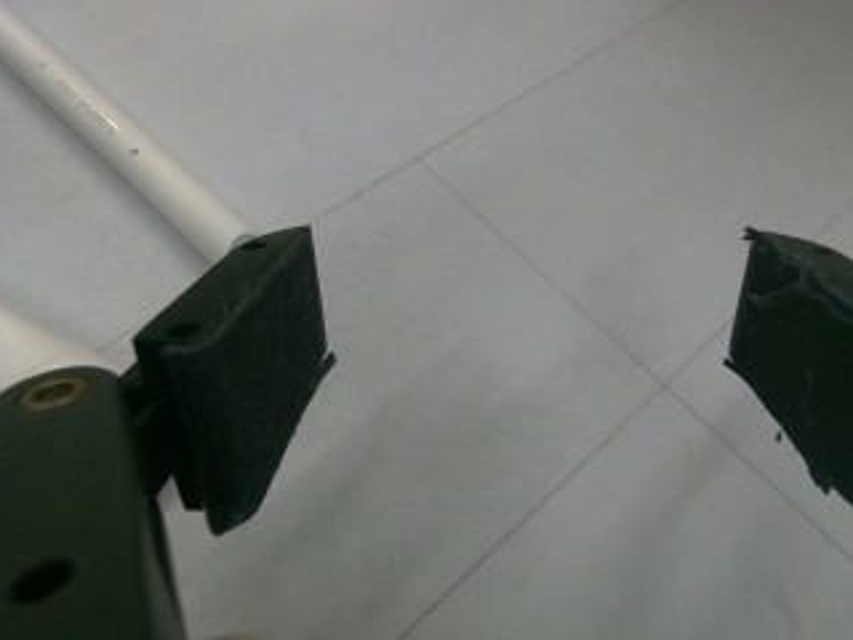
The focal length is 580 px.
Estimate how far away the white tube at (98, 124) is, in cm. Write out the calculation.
True size ≈ 1.1 cm
Endpoints: (86, 138), (115, 107)
Size in the image = sqrt((115 - 86)^2 + (138 - 107)^2) = 42 px
Depth = focal length * true size / size in the image = 580 * 1.1 / 42 = 15.2 cm
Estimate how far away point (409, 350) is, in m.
0.137
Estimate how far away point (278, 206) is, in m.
0.156
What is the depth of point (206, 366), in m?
0.069
